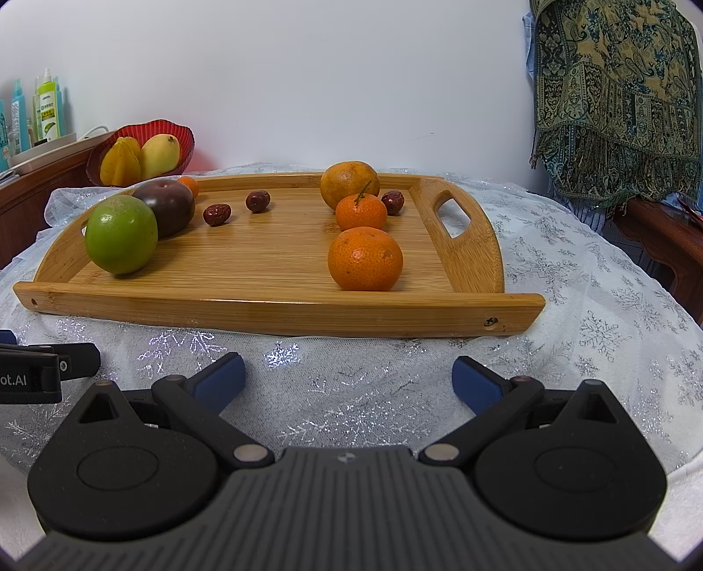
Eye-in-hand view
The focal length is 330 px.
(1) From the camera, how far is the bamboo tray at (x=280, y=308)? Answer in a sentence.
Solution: The bamboo tray at (x=280, y=308) has a depth from the camera of 15.6 cm.
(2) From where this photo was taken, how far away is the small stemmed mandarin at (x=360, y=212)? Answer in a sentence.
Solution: The small stemmed mandarin at (x=360, y=212) sits 24.1 cm from the camera.
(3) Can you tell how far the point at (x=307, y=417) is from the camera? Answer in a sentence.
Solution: The image puts the point at (x=307, y=417) at a depth of 13.3 cm.
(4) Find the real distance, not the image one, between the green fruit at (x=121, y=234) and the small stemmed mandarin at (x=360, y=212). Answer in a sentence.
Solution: From the green fruit at (x=121, y=234) to the small stemmed mandarin at (x=360, y=212) it is 17.4 cm.
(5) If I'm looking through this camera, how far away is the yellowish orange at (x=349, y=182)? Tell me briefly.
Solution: The depth of the yellowish orange at (x=349, y=182) is 26.6 cm.
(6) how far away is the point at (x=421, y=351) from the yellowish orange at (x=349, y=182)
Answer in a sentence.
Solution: The 3D distance between the yellowish orange at (x=349, y=182) and the point at (x=421, y=351) comes to 16.2 cm.
